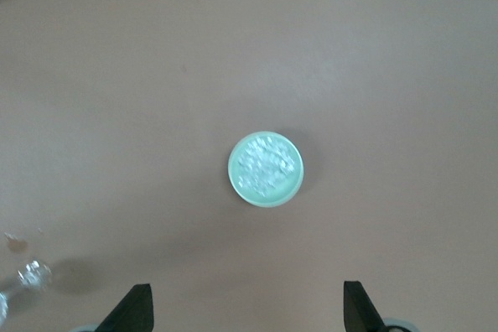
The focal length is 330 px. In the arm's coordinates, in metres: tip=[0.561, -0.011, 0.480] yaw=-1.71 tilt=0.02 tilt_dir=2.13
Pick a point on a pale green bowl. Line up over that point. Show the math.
Pale green bowl: pixel (274, 197)
Where the gripper would land: (265, 170)
Offset right in the image ~ 0.016 m
Offset up in the image ~ -0.049 m
Image right, in the arm's axes = (cos(yaw), sin(yaw)) = (cos(-1.71), sin(-1.71)) = (-0.139, -0.990)
Image up, in the arm's axes = (-sin(yaw), cos(yaw)) = (0.990, -0.139)
Move = offset right * image right + offset up * image up = 0.016 * (-0.139, -0.990) + (-0.049) * (0.990, -0.139) = (-0.051, -0.009) m
New position = tip + move = (0.561, -0.011) + (-0.051, -0.009) = (0.510, -0.020) m
Length of the move = sqrt((-0.051)**2 + (-0.009)**2) = 0.052 m
Lined up to begin with (within 0.02 m)? 0.052 >= 0.02, so no
